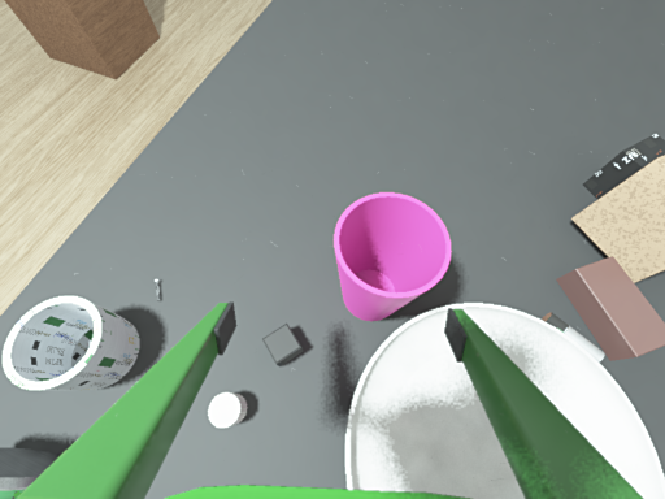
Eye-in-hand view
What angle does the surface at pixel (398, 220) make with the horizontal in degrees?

84

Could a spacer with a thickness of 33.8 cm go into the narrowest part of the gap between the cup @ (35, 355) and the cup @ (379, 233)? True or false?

false

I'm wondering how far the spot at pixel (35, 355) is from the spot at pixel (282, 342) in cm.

18.3

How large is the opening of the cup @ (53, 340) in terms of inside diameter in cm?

5.4

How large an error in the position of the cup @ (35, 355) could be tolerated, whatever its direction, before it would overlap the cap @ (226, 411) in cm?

8.1

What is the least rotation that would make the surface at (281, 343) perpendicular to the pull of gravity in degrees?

0

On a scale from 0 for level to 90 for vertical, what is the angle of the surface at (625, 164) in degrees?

89

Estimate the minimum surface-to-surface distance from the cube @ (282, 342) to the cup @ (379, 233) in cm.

5.2

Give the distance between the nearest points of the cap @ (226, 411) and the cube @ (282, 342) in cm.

3.6

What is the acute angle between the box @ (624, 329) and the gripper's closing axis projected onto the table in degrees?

70

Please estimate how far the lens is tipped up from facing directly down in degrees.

25

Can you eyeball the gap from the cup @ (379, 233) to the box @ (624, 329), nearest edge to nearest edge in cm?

15.5

